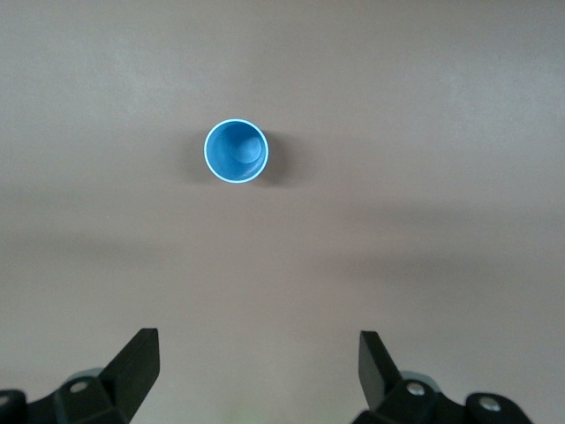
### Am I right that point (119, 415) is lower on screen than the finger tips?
Yes

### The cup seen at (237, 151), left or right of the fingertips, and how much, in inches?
Left 2.3 inches

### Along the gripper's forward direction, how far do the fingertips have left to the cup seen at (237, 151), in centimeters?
Approximately 36.9 centimeters

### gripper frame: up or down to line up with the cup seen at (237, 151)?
Up

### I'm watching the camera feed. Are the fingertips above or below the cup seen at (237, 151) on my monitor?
Below

